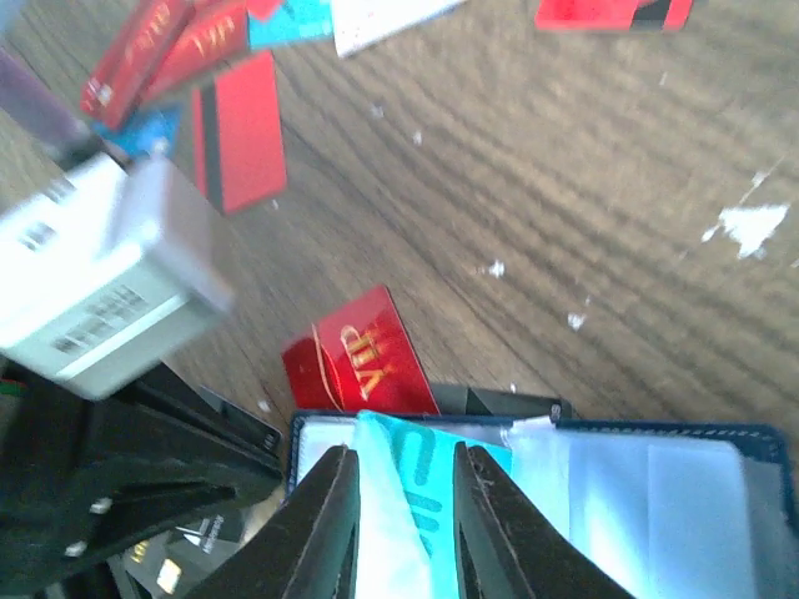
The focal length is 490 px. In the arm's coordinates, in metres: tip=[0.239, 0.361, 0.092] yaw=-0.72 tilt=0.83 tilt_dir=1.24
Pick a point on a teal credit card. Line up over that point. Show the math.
Teal credit card: pixel (431, 499)
Spot straight below the gripper: (492, 467)
Gap right in the picture ≈ -0.015 m
Gap up in the picture ≈ -0.009 m
Picture right, in the arm's axes = (cos(yaw), sin(yaw)) = (cos(-0.72), sin(-0.72)) = (0.752, -0.659)
Picture up, in the arm's axes = (-sin(yaw), cos(yaw)) = (0.659, 0.752)
Move = gap right × picture right + gap up × picture up = -0.015 × (0.752, -0.659) + (-0.009) × (0.659, 0.752) = (-0.017, 0.003) m
Goal = tip + move = (0.239, 0.361) + (-0.017, 0.003) = (0.222, 0.364) m
Distance to move = √((-0.017)² + 0.003²) = 0.017 m
Lined up before moving (within 0.02 m)? 0.017 < 0.02, so yes
